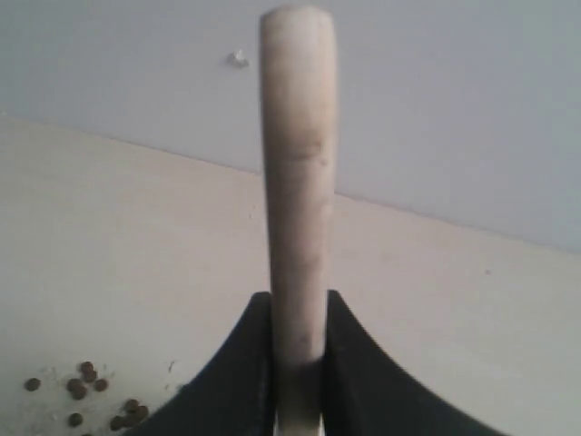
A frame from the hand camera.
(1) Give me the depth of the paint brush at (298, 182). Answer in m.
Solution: 0.068 metres from the camera.
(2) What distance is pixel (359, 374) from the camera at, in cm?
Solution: Approximately 7.7 centimetres.
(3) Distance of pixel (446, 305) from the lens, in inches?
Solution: Approximately 14.7 inches.
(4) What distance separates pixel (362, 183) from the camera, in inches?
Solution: 18.8 inches or so.
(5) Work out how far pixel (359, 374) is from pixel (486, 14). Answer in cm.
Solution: Just about 35.9 centimetres.
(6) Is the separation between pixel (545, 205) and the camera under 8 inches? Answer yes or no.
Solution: No.
